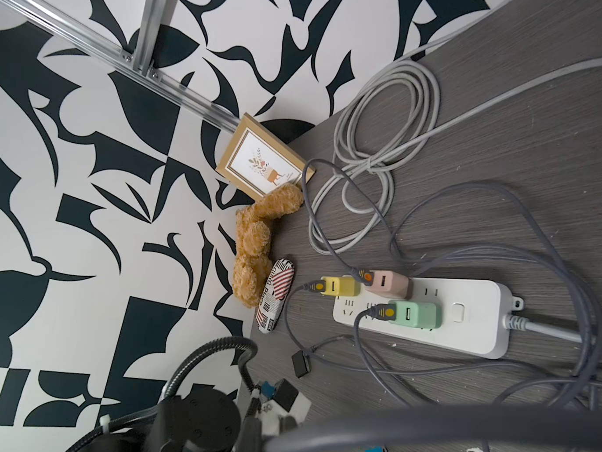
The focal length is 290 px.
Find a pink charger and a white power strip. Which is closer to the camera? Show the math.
Pink charger: at (391, 284), depth ≈ 35.5 cm
White power strip: at (473, 302), depth ≈ 31.6 cm
Depths: 31.6 < 35.5
Closer to the camera: white power strip
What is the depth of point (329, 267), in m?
0.56
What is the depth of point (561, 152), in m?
0.30
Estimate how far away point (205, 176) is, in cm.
76.9
